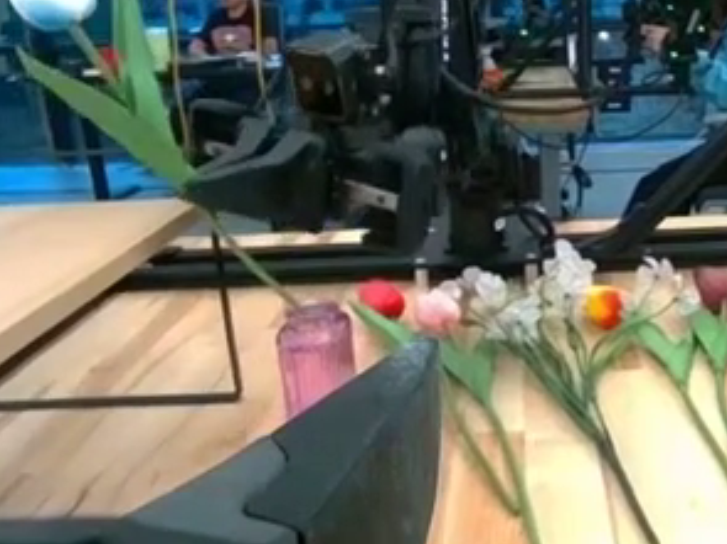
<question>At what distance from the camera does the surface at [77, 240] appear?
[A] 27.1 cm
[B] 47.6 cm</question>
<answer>[B]</answer>
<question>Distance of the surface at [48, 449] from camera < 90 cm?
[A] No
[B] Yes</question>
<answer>[B]</answer>
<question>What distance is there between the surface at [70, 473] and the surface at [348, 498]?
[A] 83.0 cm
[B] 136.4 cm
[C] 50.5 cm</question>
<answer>[C]</answer>
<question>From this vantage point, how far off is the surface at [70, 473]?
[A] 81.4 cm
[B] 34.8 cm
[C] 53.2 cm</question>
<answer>[C]</answer>
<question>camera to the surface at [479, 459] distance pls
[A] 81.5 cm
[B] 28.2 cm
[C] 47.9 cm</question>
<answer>[C]</answer>
